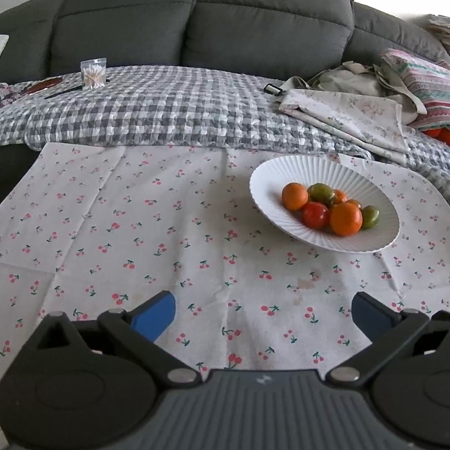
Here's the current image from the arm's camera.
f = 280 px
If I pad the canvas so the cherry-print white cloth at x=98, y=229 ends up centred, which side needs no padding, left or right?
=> Right
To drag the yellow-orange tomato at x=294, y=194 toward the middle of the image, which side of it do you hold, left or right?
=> Left
